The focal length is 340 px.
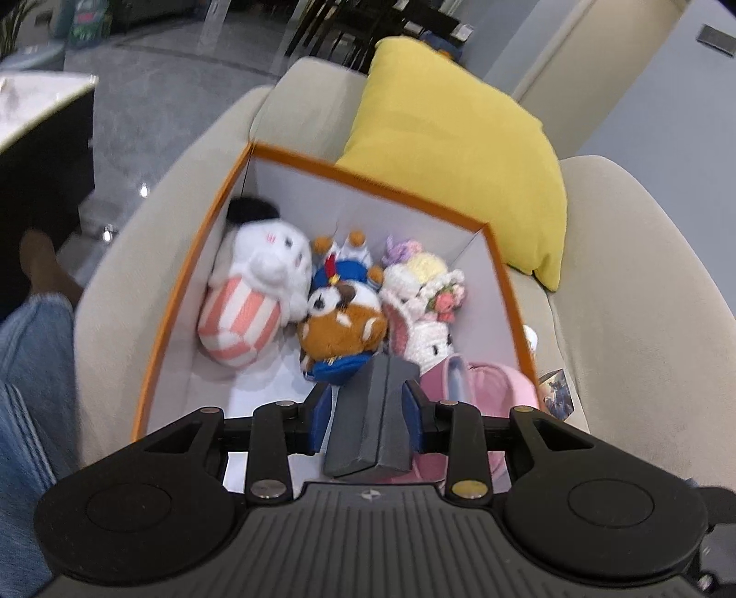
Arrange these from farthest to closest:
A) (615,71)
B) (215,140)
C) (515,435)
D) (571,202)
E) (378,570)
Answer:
1. (615,71)
2. (571,202)
3. (215,140)
4. (515,435)
5. (378,570)

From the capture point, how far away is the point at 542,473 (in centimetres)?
5.9

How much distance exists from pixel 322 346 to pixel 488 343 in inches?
4.65

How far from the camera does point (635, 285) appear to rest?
0.39 meters

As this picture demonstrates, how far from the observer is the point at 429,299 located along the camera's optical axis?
25.6cm

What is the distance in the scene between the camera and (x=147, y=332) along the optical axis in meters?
0.23

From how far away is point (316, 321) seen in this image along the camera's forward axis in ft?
0.76

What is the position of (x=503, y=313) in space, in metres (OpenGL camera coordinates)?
(0.097, -0.005, -0.232)

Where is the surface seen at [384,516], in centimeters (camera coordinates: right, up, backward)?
(0.3, -3.7, -5.3)

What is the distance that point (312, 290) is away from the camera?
9.90 inches

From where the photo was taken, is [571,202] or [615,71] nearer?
[571,202]

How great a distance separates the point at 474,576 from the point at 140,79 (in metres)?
1.57

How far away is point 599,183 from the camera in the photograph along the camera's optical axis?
500 millimetres

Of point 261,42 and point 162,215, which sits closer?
point 162,215

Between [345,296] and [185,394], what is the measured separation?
0.13 m

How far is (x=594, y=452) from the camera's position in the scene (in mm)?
62

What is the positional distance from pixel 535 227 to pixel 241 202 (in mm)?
401

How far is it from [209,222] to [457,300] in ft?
0.61

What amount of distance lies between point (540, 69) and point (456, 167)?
4.398ft

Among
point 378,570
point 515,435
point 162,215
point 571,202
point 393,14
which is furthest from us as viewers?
point 393,14

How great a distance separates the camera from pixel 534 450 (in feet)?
0.23

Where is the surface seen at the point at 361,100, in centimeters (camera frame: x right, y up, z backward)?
(-1.0, 29.3, -42.5)
